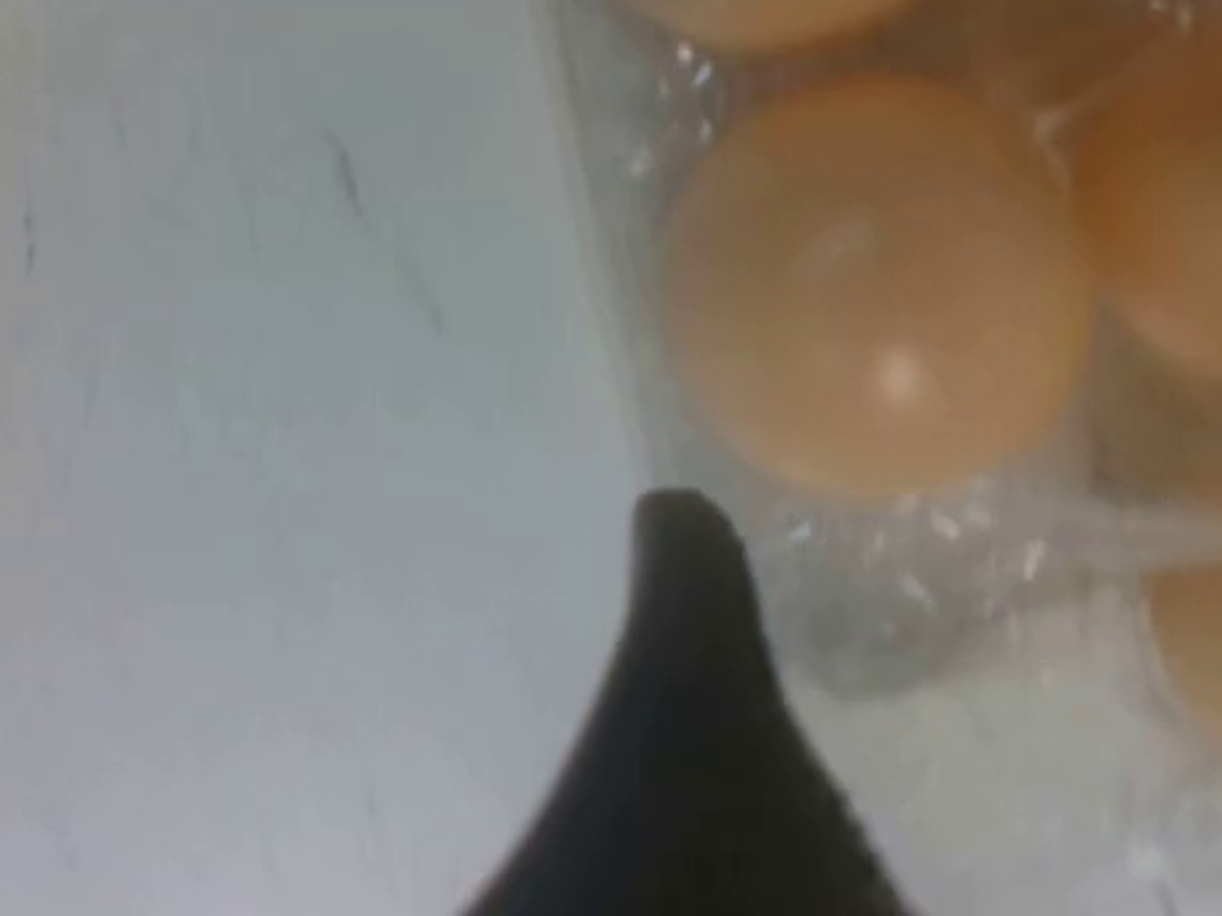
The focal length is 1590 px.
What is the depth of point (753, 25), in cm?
17.2
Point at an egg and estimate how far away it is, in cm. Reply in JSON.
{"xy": [877, 286], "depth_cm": 16.0}
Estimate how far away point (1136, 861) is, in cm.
22.1
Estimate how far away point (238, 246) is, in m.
0.214
